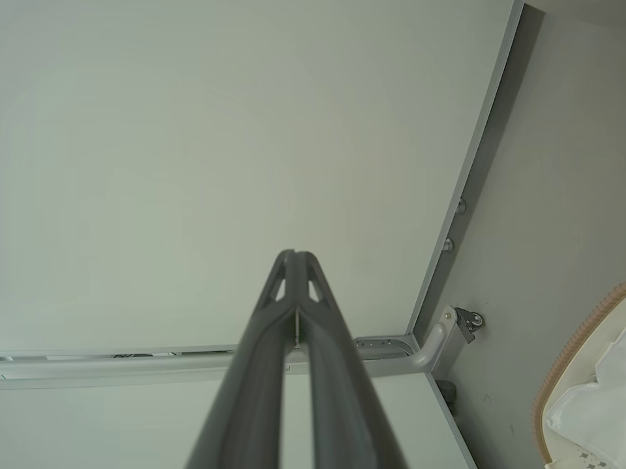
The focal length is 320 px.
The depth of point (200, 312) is 31 inches.
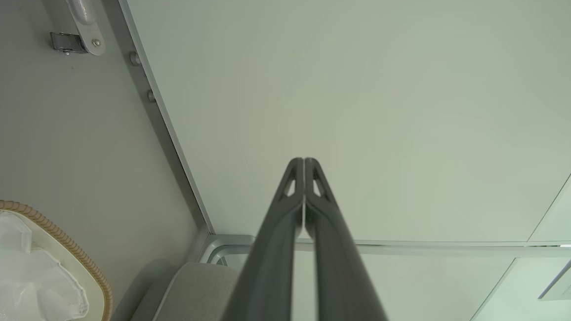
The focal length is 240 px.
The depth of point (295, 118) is 25 inches.
